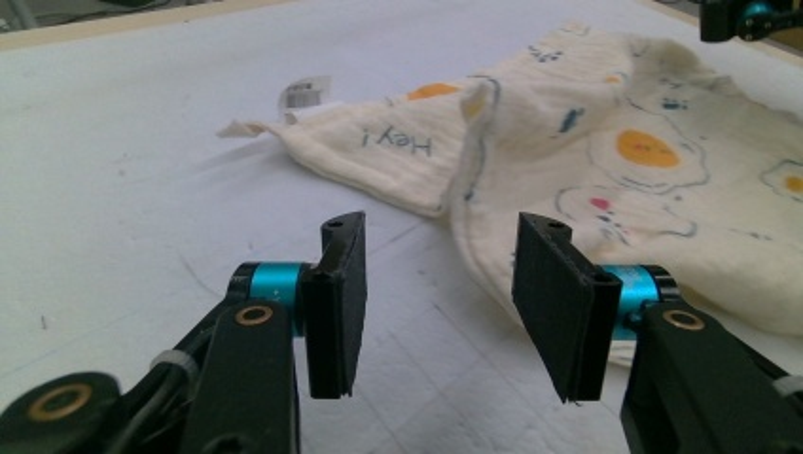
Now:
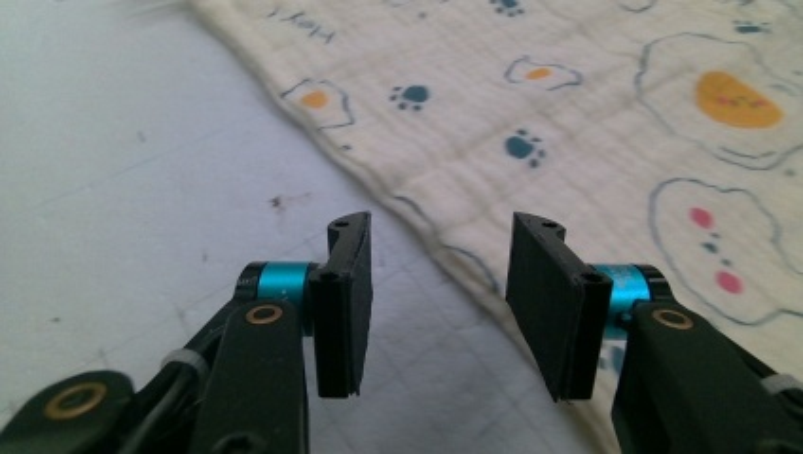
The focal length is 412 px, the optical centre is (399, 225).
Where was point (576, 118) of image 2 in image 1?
hidden
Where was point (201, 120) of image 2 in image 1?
[131, 327]
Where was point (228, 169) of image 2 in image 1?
hidden
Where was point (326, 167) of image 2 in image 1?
hidden
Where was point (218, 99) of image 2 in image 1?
[154, 298]
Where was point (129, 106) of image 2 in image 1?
[48, 313]
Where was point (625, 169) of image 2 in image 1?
hidden
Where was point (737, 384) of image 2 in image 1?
on the gripper
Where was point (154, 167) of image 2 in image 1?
hidden
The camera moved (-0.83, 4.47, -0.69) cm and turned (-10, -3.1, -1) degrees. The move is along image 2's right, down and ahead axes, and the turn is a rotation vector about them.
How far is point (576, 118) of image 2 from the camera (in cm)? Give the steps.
Match in image 1: hidden, so can't triangulate
Depth: about 15.8 cm
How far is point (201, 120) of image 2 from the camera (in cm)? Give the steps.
Match in image 1: (131, 327)
Lens distortion: small
Corrected for the turn = (131, 327) rotated by (10, 3.1, 1) degrees = (167, 247)
Disparity in y = 247 - 120 = 127 px
Pixels from centre = 247 - 225 = 22 px
Depth = (focal length * move down - pixels from centre * move ahead) / disparity = (412 * 4.47 - 22 * (-0.69)) / 127 = (1841.64 - (-15.18)) / 127 = 1856.82 / 127 = 14.6 cm
